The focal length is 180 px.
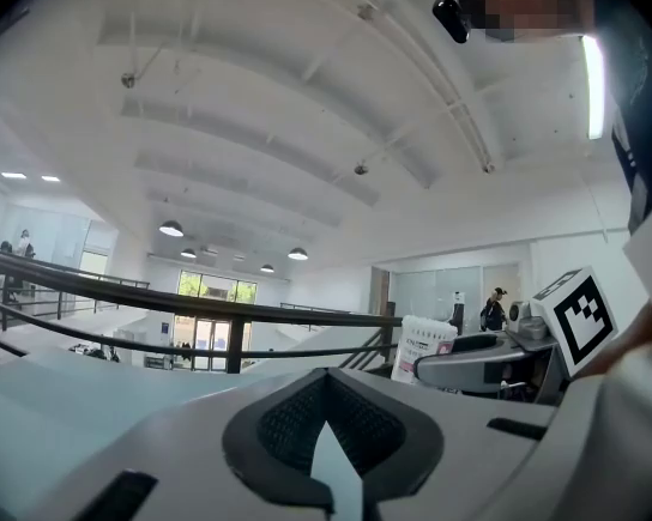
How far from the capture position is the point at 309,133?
2858 millimetres

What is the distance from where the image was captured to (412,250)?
11.401ft

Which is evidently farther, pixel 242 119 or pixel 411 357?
pixel 242 119

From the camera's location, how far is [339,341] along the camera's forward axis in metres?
2.81

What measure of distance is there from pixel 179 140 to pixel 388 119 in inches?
151.37

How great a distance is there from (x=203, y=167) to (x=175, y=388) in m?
4.58

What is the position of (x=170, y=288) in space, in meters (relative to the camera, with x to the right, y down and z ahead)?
(-5.288, 0.839, 4.982)

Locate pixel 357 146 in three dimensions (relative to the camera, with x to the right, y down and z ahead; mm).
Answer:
(569, -2057, 2989)

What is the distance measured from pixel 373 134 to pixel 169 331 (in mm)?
7458

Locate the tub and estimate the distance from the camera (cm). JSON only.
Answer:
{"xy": [427, 344], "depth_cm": 14.4}

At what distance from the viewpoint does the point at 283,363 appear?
1.94m

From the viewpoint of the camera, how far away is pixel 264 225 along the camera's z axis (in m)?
5.34

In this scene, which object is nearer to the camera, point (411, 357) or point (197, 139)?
point (411, 357)

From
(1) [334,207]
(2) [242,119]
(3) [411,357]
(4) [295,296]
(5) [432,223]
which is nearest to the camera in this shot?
(3) [411,357]

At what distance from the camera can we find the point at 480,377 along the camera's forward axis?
99 millimetres

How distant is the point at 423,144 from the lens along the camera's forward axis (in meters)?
2.58

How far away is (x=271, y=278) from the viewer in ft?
22.77

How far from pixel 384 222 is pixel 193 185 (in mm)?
4712
